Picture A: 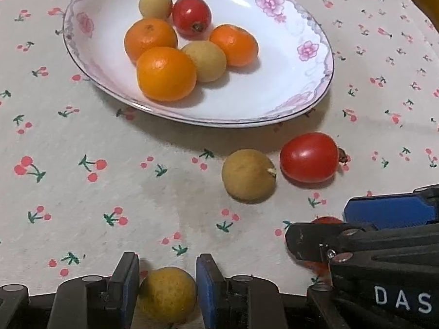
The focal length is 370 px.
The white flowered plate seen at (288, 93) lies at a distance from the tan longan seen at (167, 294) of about 6.2 inches.
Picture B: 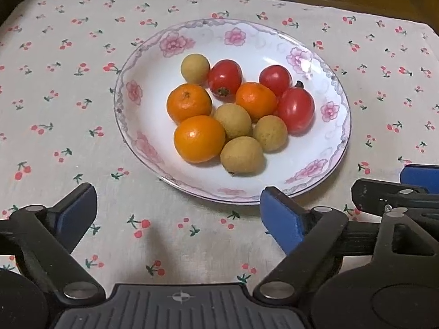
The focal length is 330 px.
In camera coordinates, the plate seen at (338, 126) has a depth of 9.5 inches.
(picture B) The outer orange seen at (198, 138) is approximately 1.4 inches in width.
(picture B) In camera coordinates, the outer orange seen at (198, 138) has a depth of 8.9 inches.
